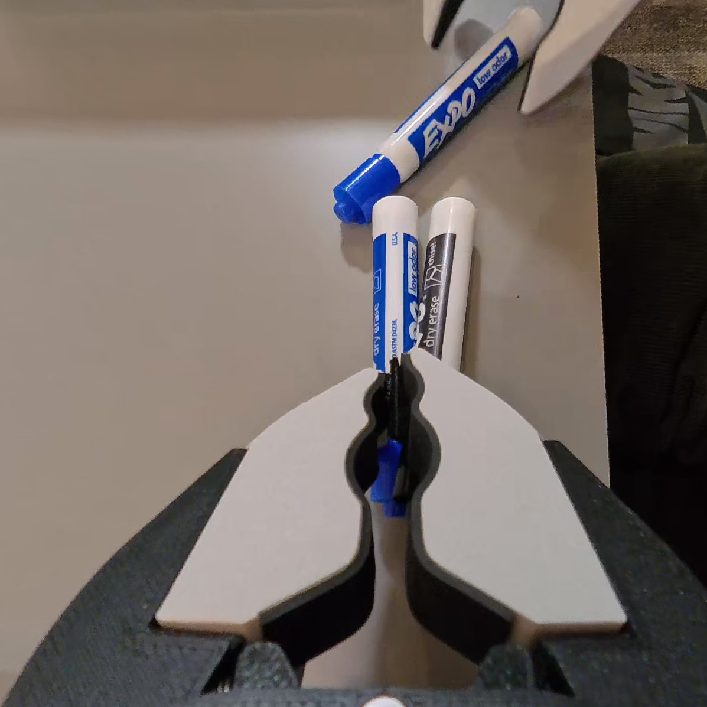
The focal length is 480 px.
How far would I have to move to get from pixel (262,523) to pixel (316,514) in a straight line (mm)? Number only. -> 9
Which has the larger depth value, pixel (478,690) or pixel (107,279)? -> pixel (107,279)
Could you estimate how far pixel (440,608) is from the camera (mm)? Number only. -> 66
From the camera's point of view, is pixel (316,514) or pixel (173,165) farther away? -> pixel (173,165)
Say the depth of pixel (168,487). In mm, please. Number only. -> 183
